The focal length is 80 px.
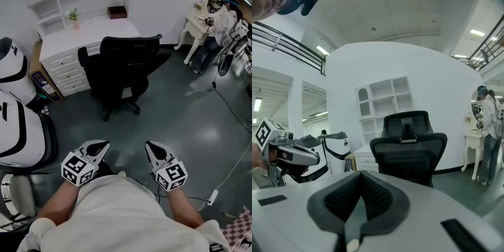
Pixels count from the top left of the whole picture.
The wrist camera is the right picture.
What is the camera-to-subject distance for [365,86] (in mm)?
1518

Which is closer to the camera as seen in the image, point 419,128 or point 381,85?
point 419,128

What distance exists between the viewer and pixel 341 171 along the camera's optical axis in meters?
1.242

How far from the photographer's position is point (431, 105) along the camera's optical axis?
4.564 ft

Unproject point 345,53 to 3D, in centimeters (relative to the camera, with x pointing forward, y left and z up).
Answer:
(182.6, 81.5, 205.7)

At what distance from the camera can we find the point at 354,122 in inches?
68.82

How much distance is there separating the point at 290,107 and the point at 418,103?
7.857 ft

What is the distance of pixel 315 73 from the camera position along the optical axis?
167.2 centimetres

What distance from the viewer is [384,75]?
5.032 feet

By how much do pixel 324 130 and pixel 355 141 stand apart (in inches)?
65.51

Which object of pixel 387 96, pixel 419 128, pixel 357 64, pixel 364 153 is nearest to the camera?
pixel 419 128

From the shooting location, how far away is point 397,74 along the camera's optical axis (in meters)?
1.472

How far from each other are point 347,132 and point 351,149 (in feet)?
1.285

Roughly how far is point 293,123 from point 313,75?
133.3 cm

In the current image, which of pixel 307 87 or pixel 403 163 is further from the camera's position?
pixel 307 87

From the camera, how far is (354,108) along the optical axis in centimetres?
174.1

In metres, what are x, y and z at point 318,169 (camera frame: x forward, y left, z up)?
(0.798, 0.715, -0.543)
